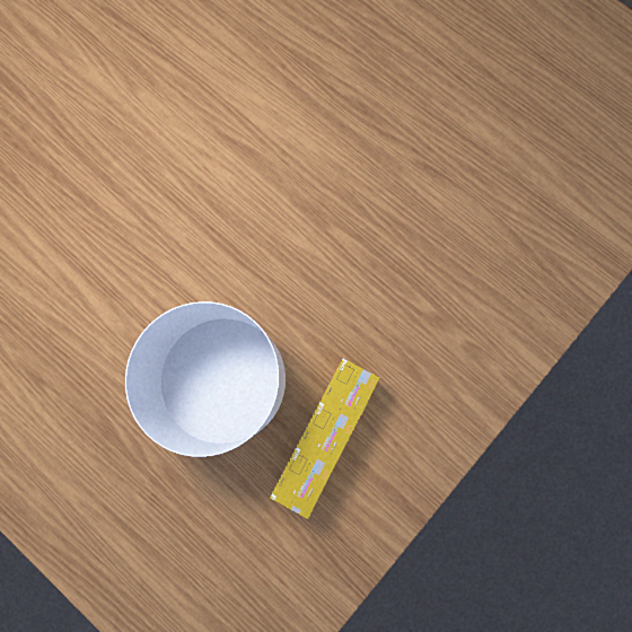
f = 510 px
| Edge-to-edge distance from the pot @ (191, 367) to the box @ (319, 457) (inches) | 1.8 in |
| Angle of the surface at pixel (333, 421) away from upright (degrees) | 90 deg |
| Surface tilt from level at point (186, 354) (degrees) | 0 deg |
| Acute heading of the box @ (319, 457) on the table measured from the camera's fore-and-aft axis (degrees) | 29 deg |
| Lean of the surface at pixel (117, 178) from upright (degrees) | 90 deg |
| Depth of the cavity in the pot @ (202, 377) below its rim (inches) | 5.0 in |
